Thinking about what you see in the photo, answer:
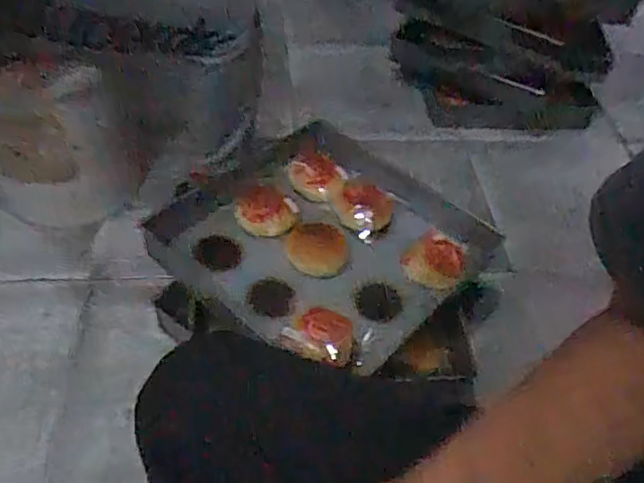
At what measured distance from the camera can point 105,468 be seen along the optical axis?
34.17 inches

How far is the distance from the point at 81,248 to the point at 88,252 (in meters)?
0.03

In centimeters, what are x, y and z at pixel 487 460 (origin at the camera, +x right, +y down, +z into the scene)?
(8.6, 11.4, 31.3)

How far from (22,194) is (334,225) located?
23.63 inches

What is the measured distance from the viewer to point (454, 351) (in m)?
0.94

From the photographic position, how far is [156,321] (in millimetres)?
1031

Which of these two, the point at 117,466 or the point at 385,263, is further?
the point at 385,263

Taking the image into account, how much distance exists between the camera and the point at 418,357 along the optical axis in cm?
91.9

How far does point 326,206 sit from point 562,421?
29.24 inches

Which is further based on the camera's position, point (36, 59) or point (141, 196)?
point (141, 196)

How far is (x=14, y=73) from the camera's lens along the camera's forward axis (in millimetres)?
915

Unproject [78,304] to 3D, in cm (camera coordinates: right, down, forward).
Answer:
(-42.4, 10.9, 104.0)

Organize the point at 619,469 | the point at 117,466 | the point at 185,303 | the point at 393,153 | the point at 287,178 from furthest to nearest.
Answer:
the point at 393,153
the point at 287,178
the point at 185,303
the point at 117,466
the point at 619,469

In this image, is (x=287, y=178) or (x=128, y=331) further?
(x=287, y=178)

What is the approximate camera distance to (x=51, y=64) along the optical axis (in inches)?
35.06

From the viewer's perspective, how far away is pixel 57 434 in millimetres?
902

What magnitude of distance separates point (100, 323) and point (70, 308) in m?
0.07

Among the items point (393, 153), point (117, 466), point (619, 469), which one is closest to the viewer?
point (619, 469)

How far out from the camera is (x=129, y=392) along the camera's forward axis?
3.115ft

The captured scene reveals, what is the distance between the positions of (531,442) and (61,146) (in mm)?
968

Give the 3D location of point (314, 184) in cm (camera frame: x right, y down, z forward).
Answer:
(-1.4, -10.5, 110.2)

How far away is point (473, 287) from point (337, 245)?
231mm

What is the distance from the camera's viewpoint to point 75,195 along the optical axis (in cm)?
114.4
